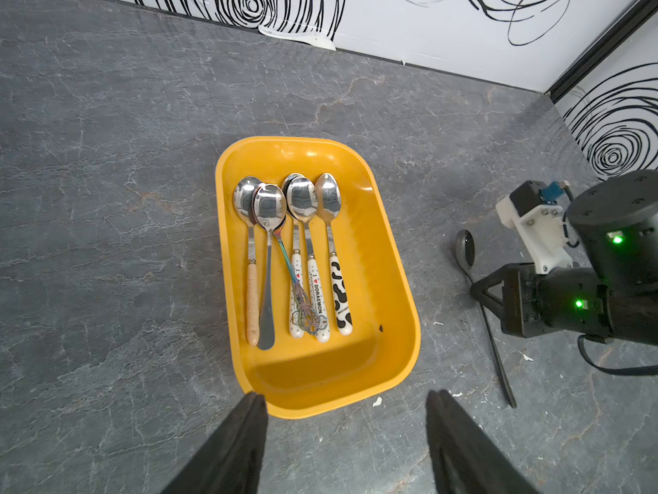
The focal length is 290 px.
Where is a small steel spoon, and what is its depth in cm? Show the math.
Location: (269, 200)
Edges: (269, 184), (269, 348)
Span in pixels = 348 - 184 = 164 px
Real span ≈ 16.2 cm
Depth = focal length × real span / span in pixels = 290 × 16.2 / 164 = 28.6 cm
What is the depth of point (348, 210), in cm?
36.8
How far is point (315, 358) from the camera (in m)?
0.288
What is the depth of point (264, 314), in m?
0.288
